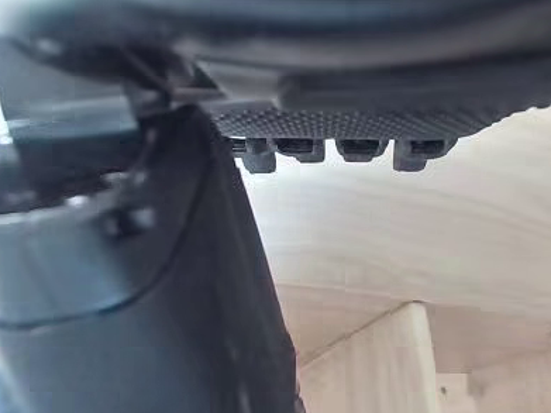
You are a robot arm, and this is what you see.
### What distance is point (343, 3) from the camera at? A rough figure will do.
5 cm.

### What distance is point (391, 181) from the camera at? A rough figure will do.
26 cm.

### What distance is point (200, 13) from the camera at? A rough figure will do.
5 cm.

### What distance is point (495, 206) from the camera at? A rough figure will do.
29 cm.

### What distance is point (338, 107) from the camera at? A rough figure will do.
7 cm.

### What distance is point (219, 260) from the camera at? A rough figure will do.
6 cm.

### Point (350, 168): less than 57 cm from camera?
Yes.

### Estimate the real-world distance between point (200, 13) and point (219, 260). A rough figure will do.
3 cm.

